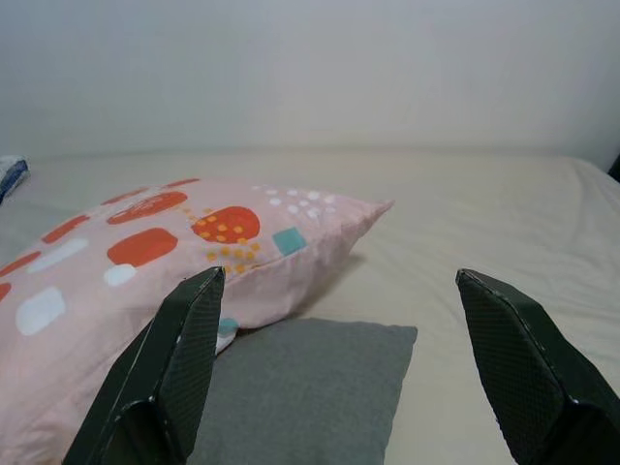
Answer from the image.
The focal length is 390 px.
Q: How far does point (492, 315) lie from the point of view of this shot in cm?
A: 9.3
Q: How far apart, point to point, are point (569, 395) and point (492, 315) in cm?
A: 2.9
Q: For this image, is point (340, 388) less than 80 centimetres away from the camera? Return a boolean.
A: True
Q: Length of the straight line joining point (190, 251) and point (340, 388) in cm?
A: 19.3
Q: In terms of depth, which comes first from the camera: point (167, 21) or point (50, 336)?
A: point (50, 336)
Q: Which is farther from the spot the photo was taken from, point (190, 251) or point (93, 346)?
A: point (190, 251)
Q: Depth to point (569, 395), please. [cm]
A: 6.5
